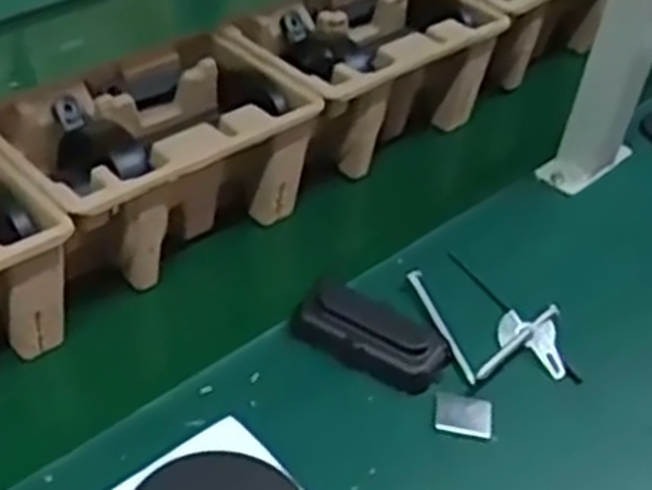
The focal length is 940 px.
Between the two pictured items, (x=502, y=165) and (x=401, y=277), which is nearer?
(x=401, y=277)

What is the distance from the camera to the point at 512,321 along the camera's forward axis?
68.6cm

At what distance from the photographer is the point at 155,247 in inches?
26.48

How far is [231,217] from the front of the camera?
76.4cm

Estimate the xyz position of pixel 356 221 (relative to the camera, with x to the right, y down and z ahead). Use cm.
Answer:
(2.6, -2.1, 84.1)

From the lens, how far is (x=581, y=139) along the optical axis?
2.793 feet

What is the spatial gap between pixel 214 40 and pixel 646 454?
0.46 meters

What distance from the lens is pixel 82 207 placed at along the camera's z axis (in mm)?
595

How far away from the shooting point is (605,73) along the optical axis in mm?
820

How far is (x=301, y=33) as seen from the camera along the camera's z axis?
0.82 metres

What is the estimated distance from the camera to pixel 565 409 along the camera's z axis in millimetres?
643

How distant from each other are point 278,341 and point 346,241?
198 mm

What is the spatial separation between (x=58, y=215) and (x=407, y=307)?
27.2 centimetres

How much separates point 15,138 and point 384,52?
0.31m

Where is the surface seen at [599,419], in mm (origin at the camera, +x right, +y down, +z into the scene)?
(181, 116, 637)

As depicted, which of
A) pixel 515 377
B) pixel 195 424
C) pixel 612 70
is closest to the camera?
pixel 195 424

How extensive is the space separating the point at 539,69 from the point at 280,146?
0.39 m

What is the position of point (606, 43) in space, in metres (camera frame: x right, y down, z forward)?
(0.231, -0.166, 0.807)

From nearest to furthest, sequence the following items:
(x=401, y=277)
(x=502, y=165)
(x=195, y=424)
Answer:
(x=195, y=424), (x=401, y=277), (x=502, y=165)

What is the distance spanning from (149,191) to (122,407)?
176 millimetres

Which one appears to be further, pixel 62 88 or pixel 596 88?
pixel 596 88

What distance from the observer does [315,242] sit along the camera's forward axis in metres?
0.82

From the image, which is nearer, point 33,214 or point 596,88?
point 33,214
